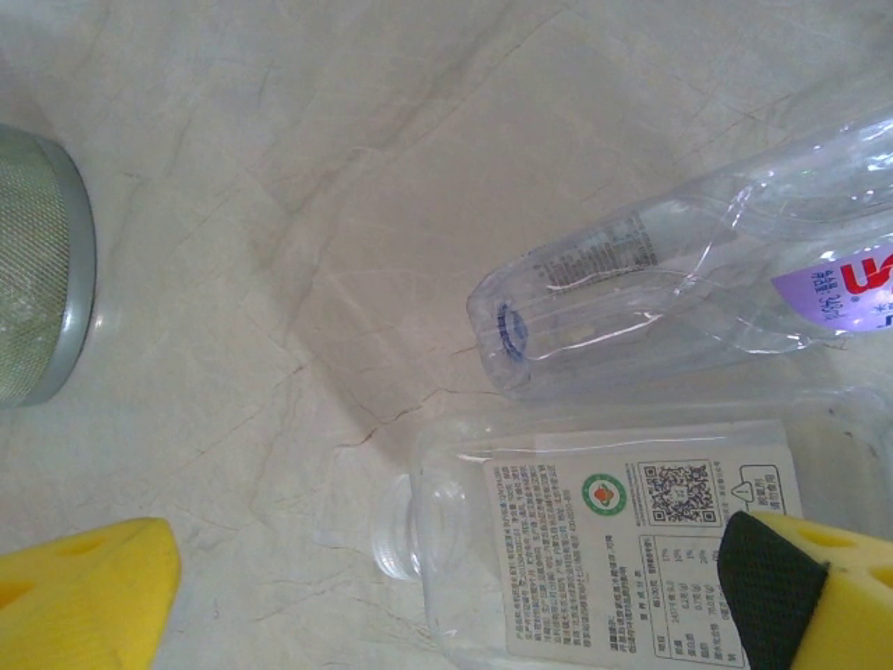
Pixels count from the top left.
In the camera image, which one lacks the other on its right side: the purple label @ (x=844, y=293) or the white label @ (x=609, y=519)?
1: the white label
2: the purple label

2

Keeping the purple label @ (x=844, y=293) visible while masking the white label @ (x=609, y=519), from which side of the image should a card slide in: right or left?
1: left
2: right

1

